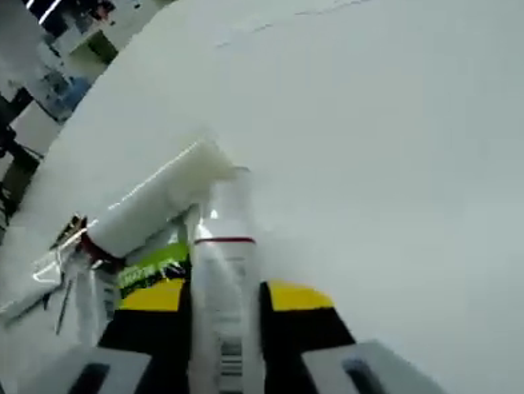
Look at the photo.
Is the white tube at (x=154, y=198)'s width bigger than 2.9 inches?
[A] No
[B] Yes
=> A
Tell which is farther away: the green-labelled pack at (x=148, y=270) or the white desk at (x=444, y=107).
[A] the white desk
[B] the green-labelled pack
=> B
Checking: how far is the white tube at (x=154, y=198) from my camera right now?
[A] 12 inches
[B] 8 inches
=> B
